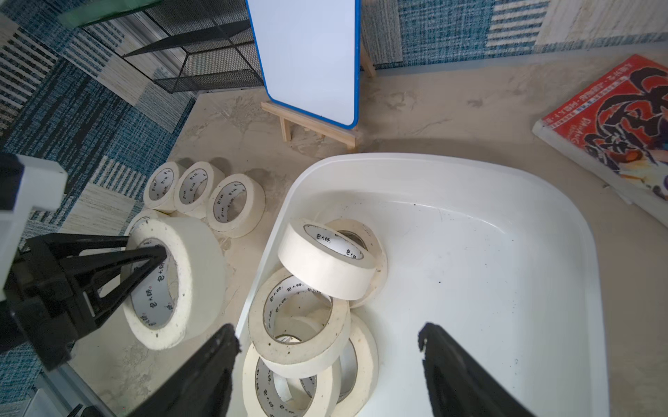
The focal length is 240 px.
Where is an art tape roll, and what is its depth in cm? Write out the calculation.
Pixel: (233, 222)
Edges: (222, 233), (249, 178)
Size in the image = √((249 − 222)² + (233 − 178)²) = 61 px
Physical size ≈ 11.2 cm
Depth = focal length × physical size / size in the image = 240 × 11.2 / 61 = 44.1 cm
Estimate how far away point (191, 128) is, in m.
0.690
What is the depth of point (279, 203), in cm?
46.7
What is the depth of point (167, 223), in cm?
22.1
